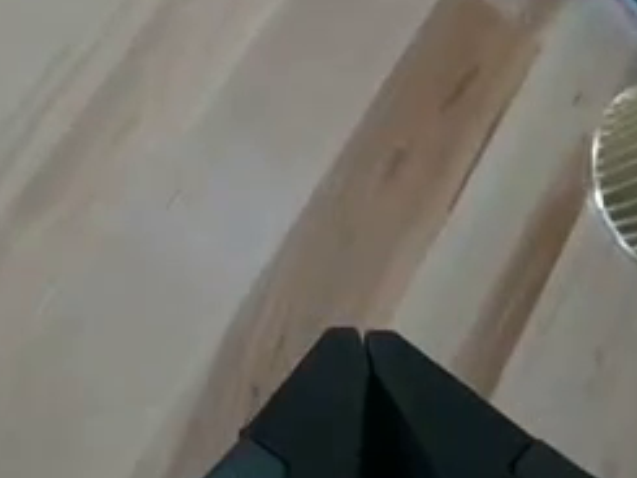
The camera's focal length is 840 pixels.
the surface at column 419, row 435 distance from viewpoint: 77 millimeters
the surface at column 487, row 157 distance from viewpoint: 301 millimeters
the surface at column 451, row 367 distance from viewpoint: 278 millimeters
